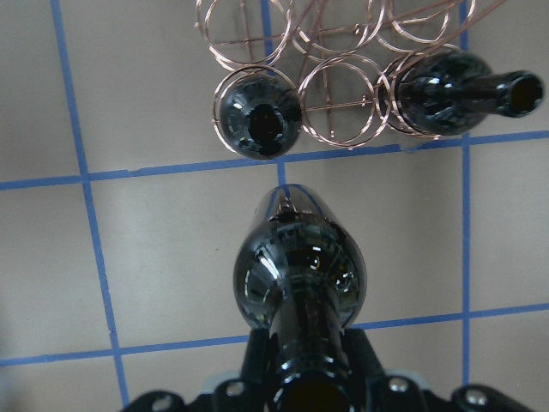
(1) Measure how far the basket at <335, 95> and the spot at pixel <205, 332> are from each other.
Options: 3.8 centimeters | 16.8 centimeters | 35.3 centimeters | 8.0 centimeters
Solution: 35.3 centimeters
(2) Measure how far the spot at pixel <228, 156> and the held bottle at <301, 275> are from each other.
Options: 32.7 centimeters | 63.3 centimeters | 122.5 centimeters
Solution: 32.7 centimeters
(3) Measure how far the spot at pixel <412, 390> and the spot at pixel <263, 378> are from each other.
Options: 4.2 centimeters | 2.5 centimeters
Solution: 4.2 centimeters
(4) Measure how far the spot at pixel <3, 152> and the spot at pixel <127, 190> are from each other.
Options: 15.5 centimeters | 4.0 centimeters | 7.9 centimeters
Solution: 15.5 centimeters
